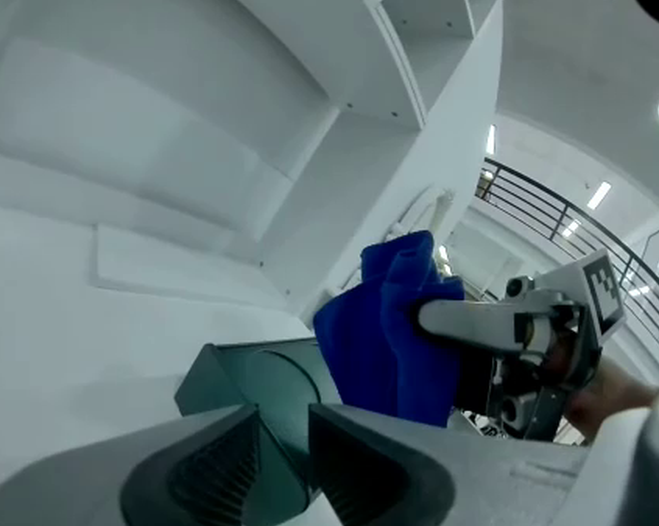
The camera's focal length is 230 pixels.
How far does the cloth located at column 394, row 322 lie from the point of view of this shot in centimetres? 15.7
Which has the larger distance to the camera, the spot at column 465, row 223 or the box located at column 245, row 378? spot at column 465, row 223
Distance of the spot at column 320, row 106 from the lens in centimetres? 56.7
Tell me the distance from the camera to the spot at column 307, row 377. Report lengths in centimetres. 23.5
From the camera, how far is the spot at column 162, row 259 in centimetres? 35.0
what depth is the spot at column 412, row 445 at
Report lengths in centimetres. 6.4
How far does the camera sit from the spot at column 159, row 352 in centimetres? 20.4
